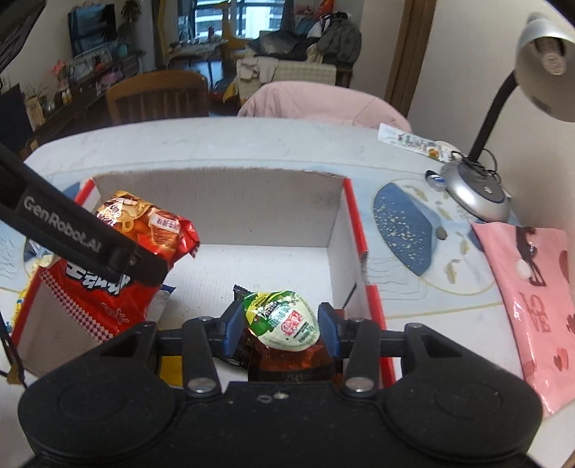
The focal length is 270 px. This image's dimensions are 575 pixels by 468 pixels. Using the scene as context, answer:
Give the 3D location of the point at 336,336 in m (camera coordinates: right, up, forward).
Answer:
(0.021, -0.035, 0.098)

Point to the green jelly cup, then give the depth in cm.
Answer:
(281, 320), 13.4 cm

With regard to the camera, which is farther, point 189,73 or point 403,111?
point 403,111

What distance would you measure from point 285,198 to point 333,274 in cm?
9.9

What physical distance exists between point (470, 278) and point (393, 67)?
6.581 ft

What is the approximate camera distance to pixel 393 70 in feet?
5.34

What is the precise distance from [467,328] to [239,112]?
805 millimetres

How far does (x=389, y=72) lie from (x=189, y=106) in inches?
64.20

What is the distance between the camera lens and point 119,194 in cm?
17.6

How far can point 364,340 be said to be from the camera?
81mm

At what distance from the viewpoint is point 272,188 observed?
26.3cm

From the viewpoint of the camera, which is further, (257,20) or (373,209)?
(257,20)

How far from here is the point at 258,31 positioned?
3.49 meters

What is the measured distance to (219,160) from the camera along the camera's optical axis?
443 mm

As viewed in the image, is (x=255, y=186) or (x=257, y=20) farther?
(x=257, y=20)

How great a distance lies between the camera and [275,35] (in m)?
2.03

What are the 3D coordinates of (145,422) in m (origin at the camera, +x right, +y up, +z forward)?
(-0.028, -0.036, 0.040)

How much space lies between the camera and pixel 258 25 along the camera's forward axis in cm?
340.2
